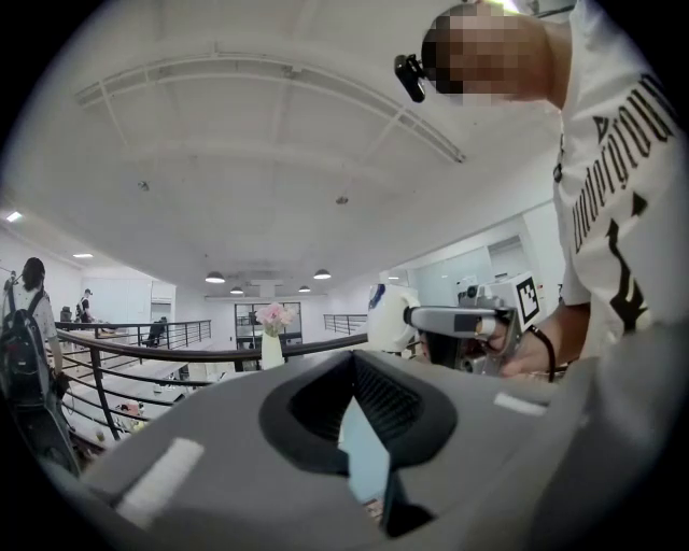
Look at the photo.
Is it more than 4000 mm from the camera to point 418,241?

no

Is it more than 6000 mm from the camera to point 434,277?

no

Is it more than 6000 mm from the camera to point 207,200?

no

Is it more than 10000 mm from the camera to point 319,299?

no

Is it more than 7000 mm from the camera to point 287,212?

no

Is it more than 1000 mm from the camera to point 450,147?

yes

